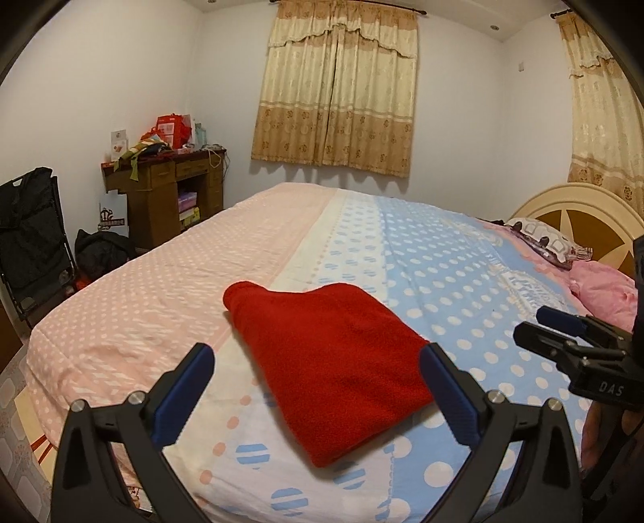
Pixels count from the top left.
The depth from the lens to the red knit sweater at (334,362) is 21.5 centimetres.
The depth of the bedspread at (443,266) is 59.7 centimetres.
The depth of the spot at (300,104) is 188.0 centimetres.
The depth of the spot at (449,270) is 57.5 centimetres.
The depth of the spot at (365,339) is 24.7 centimetres.
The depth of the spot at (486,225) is 121.4 centimetres.
